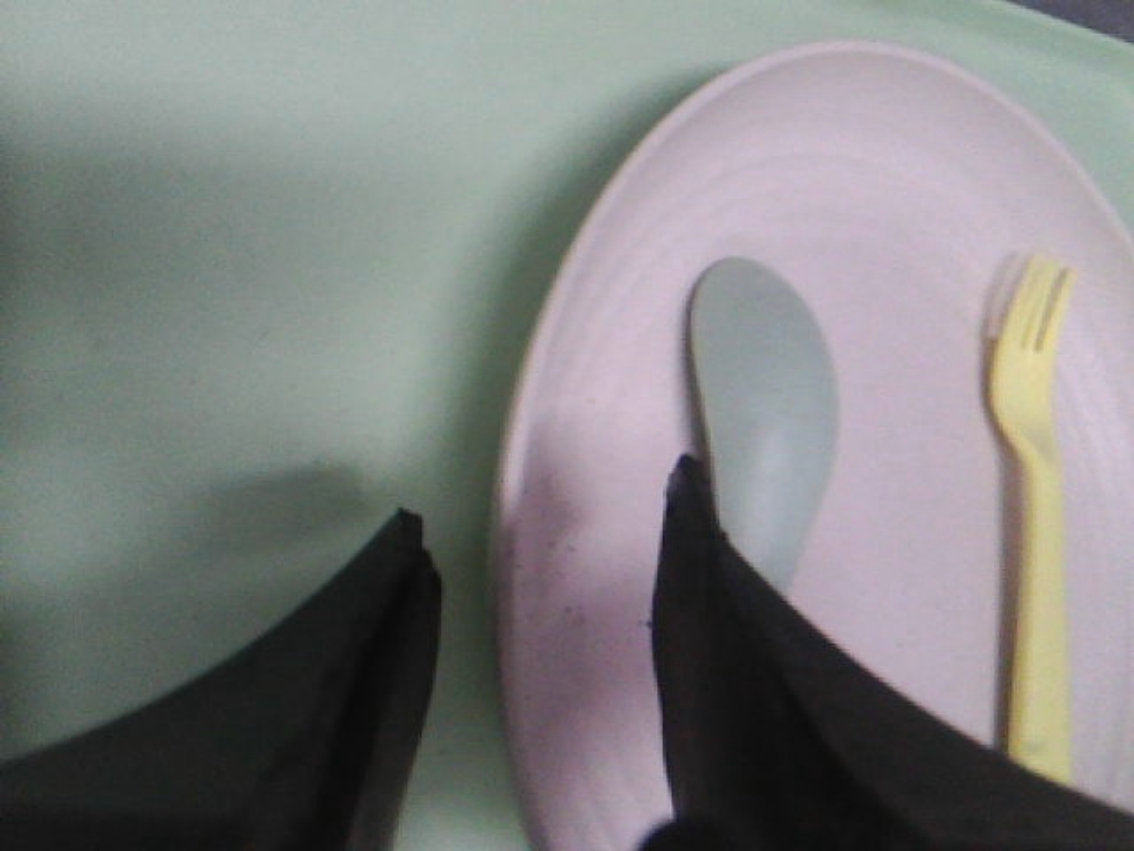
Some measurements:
Which half, top or bottom, does the plate at [860, 167] occupy after the frame is given a three-quarter turn clockwise? top
Would taping a card over the right half of the image leave the spoon at [762, 359] mostly uncovered? no
For a person facing the camera, which one is on their left, the small pale-yellow plastic fork at [1021, 380] or the spoon at [762, 359]? the small pale-yellow plastic fork
